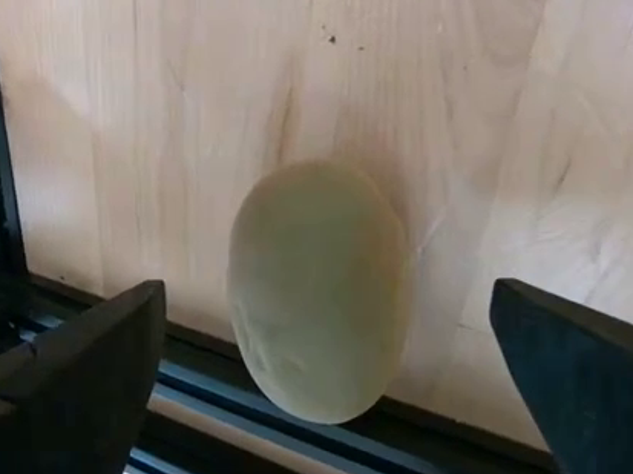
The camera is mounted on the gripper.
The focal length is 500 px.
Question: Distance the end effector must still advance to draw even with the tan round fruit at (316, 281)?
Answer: 0.6 inches

